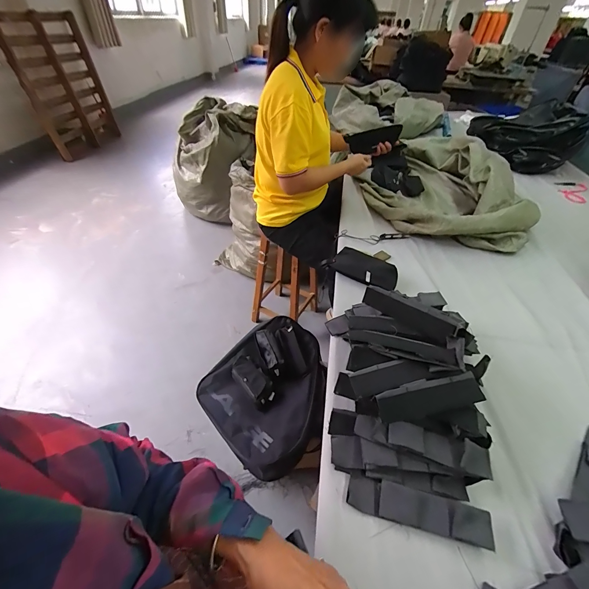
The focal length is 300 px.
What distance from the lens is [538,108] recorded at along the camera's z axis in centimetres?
173.8

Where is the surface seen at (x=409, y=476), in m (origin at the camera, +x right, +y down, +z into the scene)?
(0.176, 0.277, 0.457)

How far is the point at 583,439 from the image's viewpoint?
1.706ft

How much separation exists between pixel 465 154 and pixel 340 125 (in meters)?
0.879

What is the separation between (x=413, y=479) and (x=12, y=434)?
0.485 metres

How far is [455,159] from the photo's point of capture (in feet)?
4.416

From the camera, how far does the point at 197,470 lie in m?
0.322

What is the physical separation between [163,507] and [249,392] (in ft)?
2.081

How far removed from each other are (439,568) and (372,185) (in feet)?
3.786

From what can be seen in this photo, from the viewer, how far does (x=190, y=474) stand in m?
0.317

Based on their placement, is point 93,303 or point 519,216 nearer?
point 519,216

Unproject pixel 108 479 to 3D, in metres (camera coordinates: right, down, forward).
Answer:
(-0.153, 0.152, 0.246)

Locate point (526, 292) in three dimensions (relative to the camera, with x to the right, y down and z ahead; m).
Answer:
(0.640, -0.004, 0.826)

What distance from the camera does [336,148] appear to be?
4.026ft

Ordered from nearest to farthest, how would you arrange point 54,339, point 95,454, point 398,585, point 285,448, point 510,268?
point 95,454
point 398,585
point 285,448
point 510,268
point 54,339

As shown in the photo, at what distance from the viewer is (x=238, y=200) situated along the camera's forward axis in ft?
5.610

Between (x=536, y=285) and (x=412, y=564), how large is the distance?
31.31 inches

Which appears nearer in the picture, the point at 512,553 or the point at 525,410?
the point at 512,553

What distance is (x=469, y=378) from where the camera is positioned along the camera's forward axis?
493mm

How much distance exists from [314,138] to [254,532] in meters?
1.038

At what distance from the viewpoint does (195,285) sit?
1.834 meters

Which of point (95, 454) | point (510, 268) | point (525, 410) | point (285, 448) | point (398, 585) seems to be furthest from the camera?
point (510, 268)
